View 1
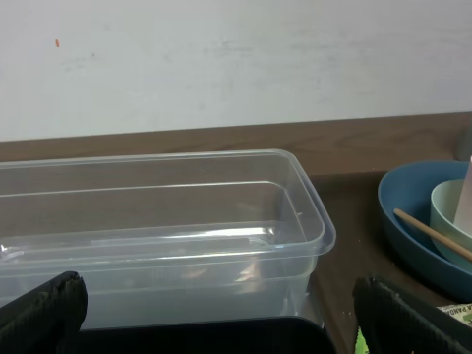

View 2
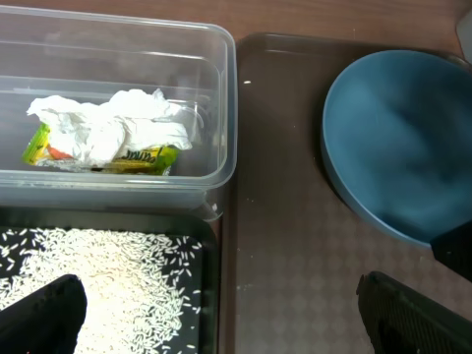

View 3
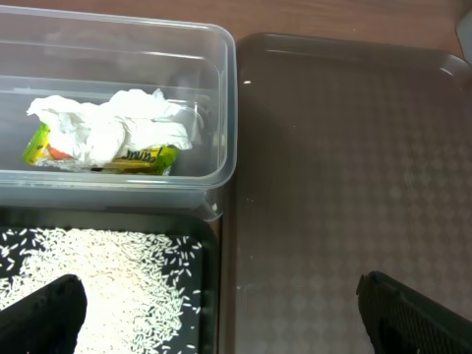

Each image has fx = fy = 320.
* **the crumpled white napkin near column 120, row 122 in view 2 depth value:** 10.3 in
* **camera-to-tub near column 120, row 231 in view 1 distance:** 13.4 in
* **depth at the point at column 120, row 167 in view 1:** 11.7 in
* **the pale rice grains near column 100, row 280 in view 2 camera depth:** 10.3 in
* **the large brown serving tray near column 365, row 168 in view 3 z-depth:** 13.3 in
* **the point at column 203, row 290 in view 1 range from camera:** 8.5 in
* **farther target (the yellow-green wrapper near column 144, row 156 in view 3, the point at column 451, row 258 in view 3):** the point at column 451, row 258 in view 3
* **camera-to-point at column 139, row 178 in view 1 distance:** 12.1 in
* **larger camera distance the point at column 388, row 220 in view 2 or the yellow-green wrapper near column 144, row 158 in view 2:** the point at column 388, row 220 in view 2
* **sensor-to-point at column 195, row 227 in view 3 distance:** 11.1 in
